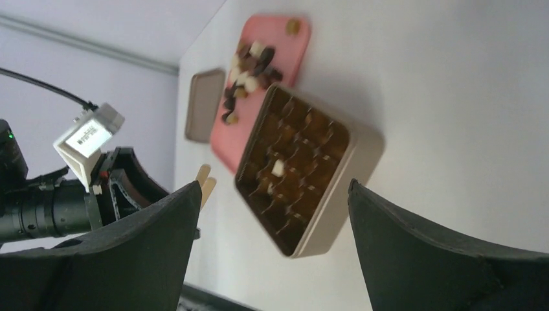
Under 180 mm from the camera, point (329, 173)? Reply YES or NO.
NO

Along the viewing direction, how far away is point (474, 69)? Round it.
25 cm

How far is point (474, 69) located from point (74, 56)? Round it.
97 cm

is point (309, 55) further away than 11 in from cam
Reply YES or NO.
YES

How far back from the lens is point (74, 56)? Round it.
81 cm

